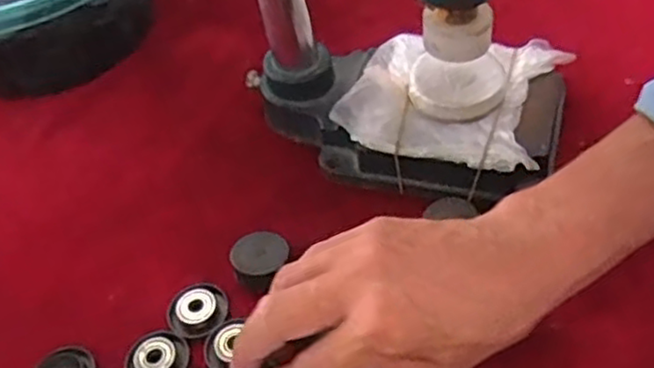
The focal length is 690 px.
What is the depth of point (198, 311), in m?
0.383
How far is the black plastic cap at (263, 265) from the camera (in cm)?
39.6
